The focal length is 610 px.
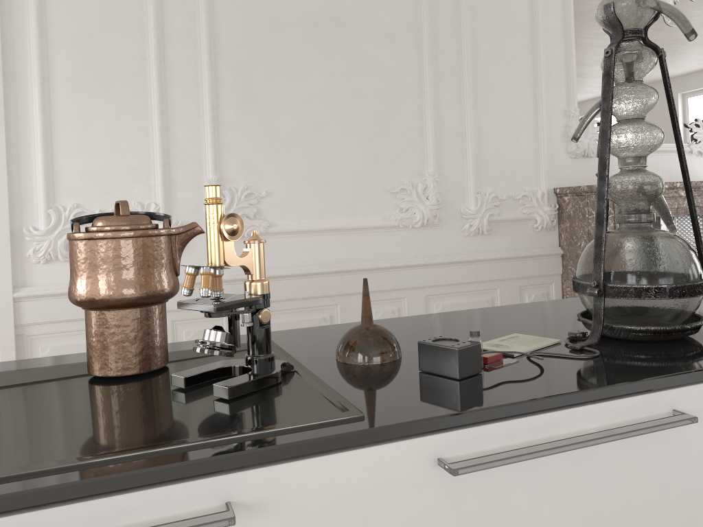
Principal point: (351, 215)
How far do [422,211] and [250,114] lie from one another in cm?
126

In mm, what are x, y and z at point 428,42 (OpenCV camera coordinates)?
(506, -1133, 3979)

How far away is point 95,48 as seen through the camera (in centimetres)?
330

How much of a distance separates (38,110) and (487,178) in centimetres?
277

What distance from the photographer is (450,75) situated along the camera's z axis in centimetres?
407

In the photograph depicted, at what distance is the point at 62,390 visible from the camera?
36.2 inches

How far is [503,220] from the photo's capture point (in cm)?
417

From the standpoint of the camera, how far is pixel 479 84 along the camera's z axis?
415cm

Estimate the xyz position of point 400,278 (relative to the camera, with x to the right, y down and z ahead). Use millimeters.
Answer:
(315, 406, 3894)

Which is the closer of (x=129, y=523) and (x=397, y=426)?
(x=129, y=523)

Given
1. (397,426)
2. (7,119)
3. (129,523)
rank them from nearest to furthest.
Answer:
(129,523)
(397,426)
(7,119)

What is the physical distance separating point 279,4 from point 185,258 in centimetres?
162

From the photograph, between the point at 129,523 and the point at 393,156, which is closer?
the point at 129,523

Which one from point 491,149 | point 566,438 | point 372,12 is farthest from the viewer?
point 491,149

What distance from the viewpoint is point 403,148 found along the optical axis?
12.9 feet

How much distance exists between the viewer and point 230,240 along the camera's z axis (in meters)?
0.88

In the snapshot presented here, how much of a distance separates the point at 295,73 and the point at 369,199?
2.97 ft

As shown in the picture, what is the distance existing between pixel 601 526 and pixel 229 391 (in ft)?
1.70

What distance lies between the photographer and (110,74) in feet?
10.9

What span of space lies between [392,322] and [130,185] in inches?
96.5

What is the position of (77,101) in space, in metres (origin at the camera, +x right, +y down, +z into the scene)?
(-1.47, -0.61, 3.26)

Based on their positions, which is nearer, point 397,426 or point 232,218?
point 397,426

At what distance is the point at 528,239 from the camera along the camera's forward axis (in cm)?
427
